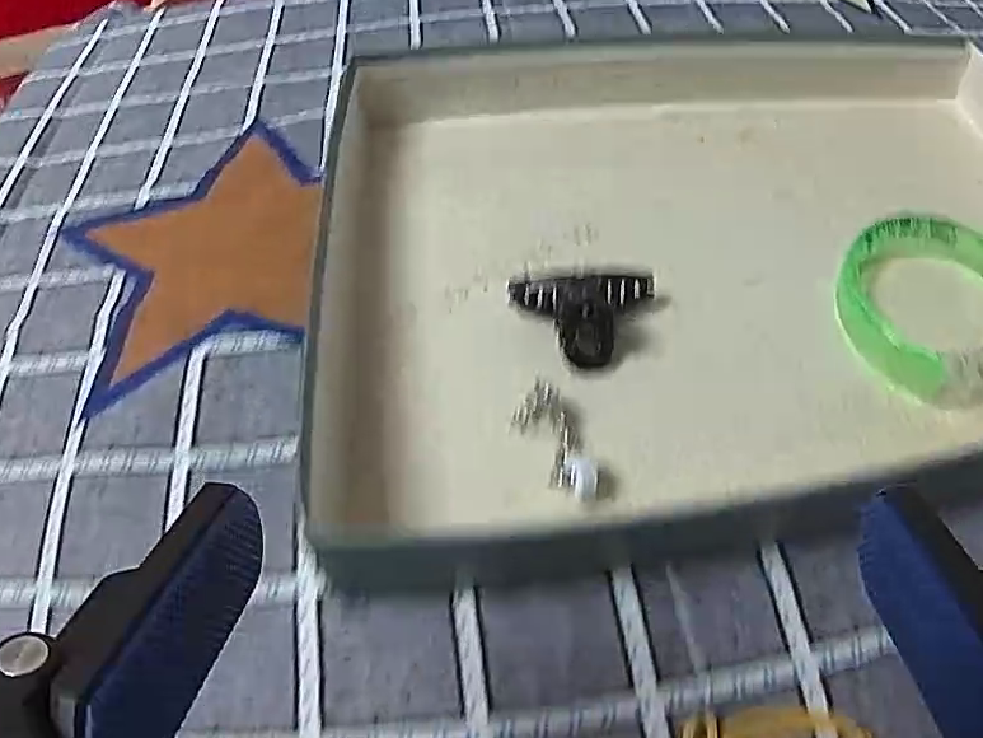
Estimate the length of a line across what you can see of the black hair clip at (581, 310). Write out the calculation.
True span ≈ 2.9 cm
Edge pixels: (581, 271), (581, 369)
Span in the image = 369 - 271 = 98 px
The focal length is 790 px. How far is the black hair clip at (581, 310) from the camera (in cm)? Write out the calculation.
Distance = focal length × true span / span in the image = 790 × 2.9 / 98 = 23.4 cm
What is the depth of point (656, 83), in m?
0.327
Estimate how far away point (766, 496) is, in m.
0.164
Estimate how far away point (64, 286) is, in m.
0.252
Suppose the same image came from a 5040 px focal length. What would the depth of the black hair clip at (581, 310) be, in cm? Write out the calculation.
Distance = focal length × true span / span in the image = 5040 × 2.9 / 98 = 149.1 cm
